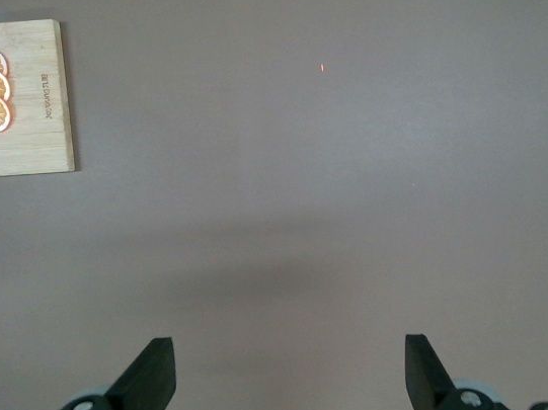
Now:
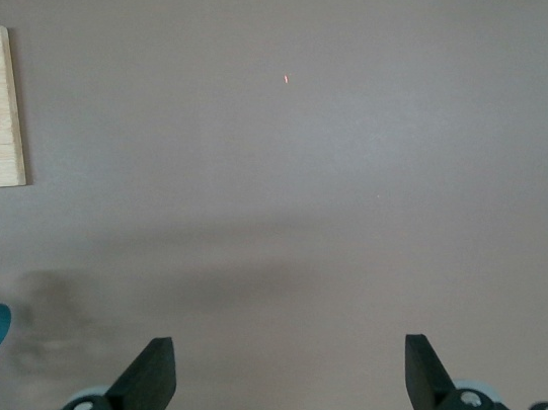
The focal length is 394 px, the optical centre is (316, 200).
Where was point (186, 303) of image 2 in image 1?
[223, 286]
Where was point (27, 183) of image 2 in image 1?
[76, 169]
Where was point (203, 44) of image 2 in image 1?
[241, 33]
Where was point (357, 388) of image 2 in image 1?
[388, 375]
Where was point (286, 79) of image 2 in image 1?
[322, 67]
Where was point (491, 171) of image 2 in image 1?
[531, 160]
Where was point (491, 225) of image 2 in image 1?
[530, 215]
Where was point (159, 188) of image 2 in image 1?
[198, 175]
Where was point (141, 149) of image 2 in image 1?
[181, 136]
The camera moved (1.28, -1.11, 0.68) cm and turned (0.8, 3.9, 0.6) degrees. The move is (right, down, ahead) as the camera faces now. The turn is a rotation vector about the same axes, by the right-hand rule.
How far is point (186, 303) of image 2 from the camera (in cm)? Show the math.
Same point in image 1: (223, 286)
Lens distortion: small
With the camera's turn undone = (223, 286) rotated by (-0.8, -3.9, -0.6) degrees = (195, 295)
Disparity in x = 195 - 186 = 9 px, too small to triangulate
Depth ≈ 62.1 cm
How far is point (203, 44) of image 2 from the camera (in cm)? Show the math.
Same point in image 1: (241, 33)
Lens distortion: small
With the camera's turn undone = (241, 33) rotated by (-0.8, -3.9, -0.6) degrees = (212, 38)
Disparity in x = 212 - 203 = 9 px, too small to triangulate
Depth ≈ 59.1 cm
